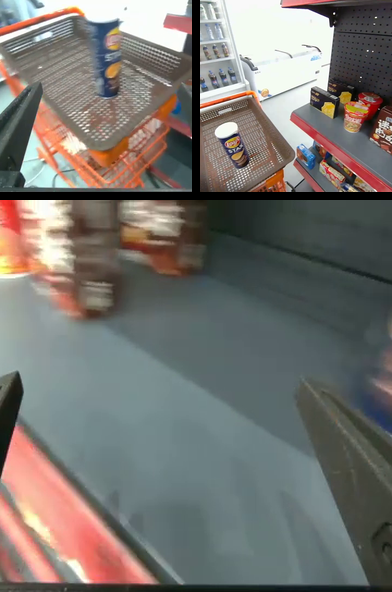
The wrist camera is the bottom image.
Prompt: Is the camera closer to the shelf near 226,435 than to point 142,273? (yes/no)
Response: Yes

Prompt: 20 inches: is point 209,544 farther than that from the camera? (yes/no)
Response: No

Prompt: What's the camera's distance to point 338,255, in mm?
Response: 357

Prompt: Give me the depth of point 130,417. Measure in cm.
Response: 27.6

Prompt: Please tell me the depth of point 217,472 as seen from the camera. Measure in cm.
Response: 25.2

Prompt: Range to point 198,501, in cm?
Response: 23.6

